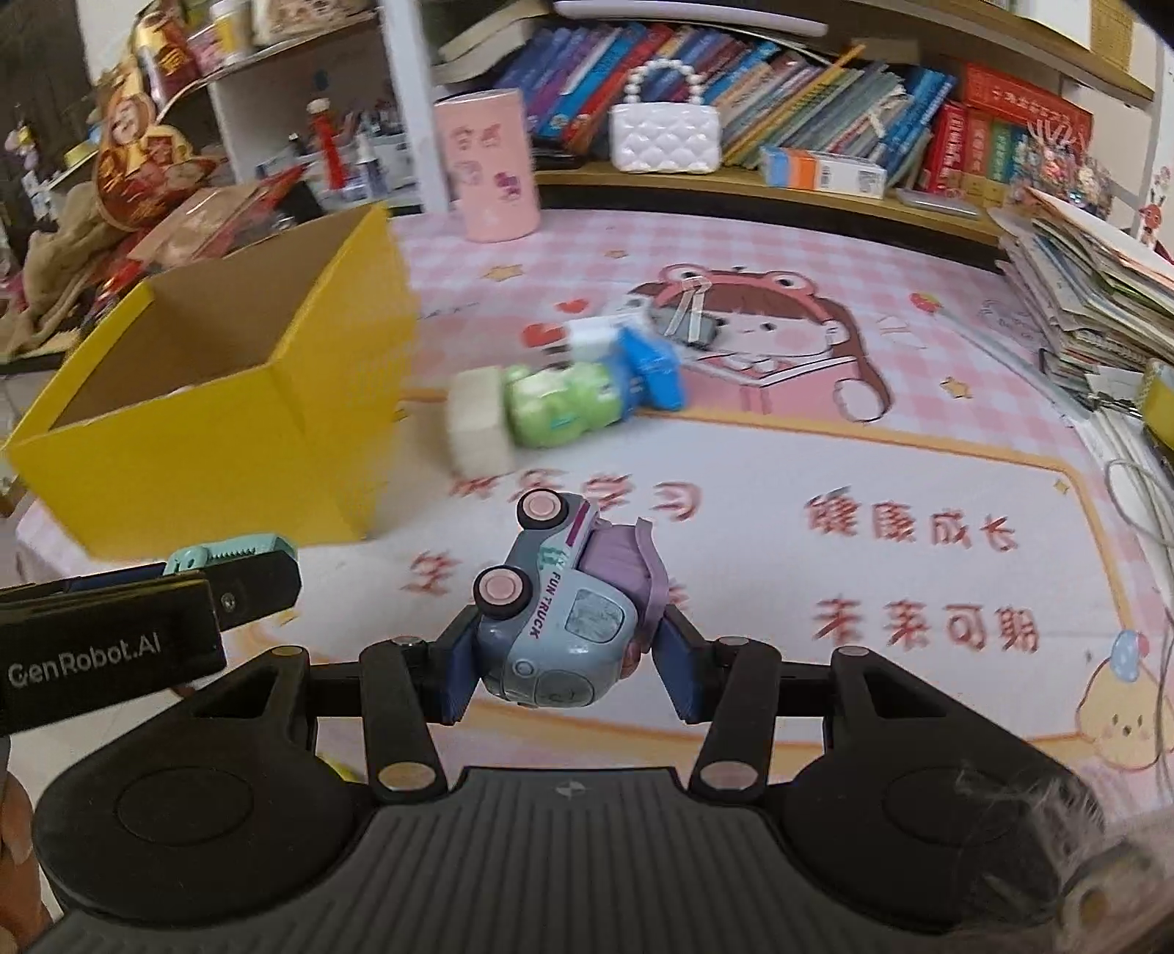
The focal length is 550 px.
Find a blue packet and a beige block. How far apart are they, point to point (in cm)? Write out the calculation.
Blue packet: at (651, 362), depth ≈ 30.7 cm
Beige block: at (478, 423), depth ≈ 28.3 cm
Offset in the image plane ≈ 10.2 cm
Depth offset = 30.7 − 28.3 = 2.4 cm
Distance = √(offset in the image plane² + depth offset²) = √(10.2² + 2.4²) = 10.5 cm
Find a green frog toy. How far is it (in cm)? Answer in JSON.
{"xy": [566, 403], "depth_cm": 29.9}
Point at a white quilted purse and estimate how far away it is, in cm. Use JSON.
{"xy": [665, 136], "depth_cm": 52.6}
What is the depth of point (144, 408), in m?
0.206
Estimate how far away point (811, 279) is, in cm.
44.9
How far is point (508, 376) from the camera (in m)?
0.311
